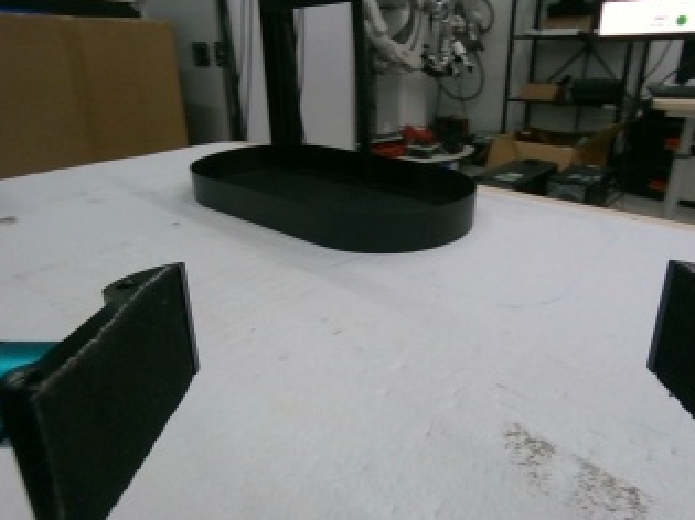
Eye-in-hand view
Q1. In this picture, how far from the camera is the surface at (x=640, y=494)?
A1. 14.3 centimeters

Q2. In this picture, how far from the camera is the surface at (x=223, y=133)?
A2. 240.9 centimeters

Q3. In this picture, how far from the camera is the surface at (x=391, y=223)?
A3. 32.7 centimeters

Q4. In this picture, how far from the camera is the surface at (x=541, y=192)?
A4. 180.5 centimeters

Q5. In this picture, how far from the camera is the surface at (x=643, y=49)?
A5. 271.3 centimeters

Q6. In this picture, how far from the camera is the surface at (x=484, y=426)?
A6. 17.7 centimeters

